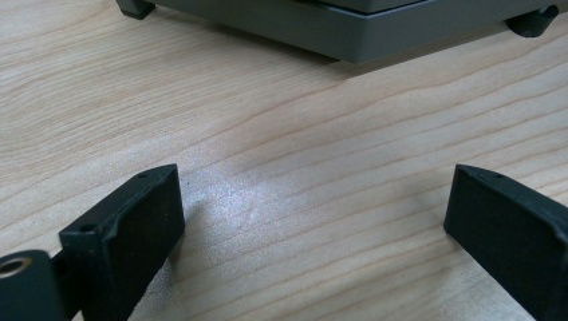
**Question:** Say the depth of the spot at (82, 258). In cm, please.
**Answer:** It's 6.5 centimeters away.

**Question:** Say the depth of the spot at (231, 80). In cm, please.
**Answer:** It's 17.3 centimeters away.

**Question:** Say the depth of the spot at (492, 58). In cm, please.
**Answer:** It's 17.9 centimeters away.

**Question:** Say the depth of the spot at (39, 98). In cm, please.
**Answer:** It's 16.9 centimeters away.

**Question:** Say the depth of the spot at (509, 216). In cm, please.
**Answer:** It's 7.3 centimeters away.

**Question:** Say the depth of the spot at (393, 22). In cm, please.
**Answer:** It's 14.1 centimeters away.

